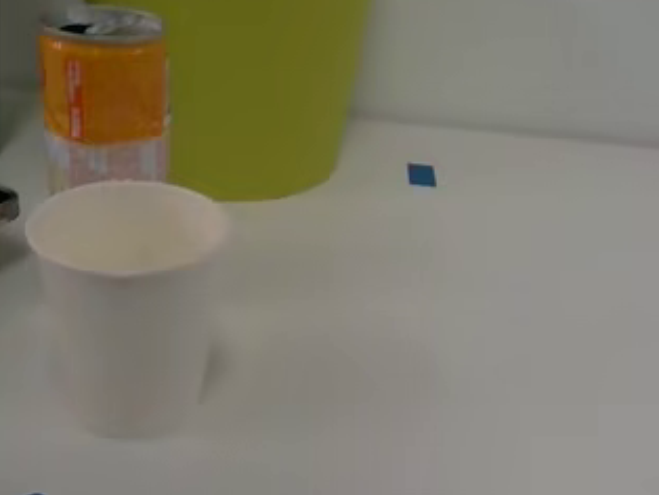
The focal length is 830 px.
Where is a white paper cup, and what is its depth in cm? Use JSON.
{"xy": [131, 292], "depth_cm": 27.6}
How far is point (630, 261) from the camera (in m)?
0.504
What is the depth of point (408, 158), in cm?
60.5
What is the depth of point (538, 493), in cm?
32.1
